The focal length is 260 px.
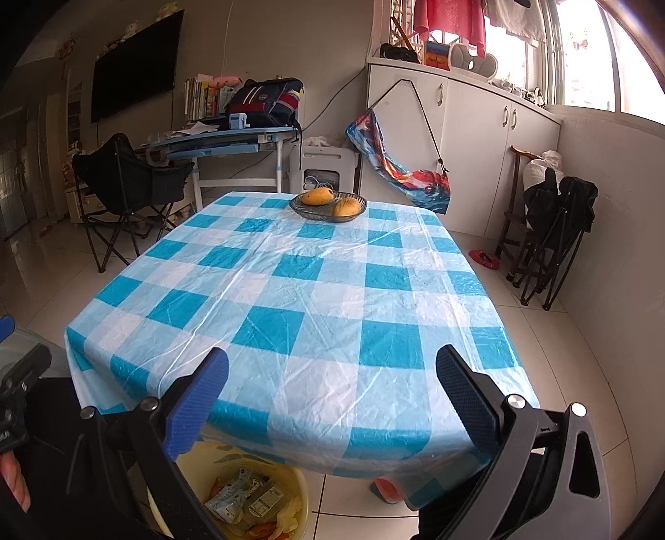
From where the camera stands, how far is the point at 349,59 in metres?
1.06

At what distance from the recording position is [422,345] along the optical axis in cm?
20.9

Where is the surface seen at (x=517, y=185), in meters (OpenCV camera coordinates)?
(1.037, -0.526, 1.087)

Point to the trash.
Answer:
(242, 496)

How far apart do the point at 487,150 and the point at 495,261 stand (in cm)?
62.1

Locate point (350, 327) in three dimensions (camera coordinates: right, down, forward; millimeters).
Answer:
(16, 44, 227)

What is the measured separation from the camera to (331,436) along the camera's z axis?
14.4cm

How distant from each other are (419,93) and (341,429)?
4.472 ft

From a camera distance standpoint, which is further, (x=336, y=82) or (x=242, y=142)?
(x=336, y=82)

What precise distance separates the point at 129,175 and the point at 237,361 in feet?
3.35

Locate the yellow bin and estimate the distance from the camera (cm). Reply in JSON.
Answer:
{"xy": [208, 465], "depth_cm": 30.9}

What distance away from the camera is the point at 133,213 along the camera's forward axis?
2.565 feet

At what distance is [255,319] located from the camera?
23.0 cm

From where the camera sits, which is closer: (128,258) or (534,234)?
(534,234)

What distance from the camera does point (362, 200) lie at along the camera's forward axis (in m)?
0.49

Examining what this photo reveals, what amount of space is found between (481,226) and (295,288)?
141.2cm

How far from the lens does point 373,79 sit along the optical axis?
96.1cm

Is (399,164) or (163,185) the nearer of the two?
(163,185)

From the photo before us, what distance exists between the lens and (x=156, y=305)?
22.8cm
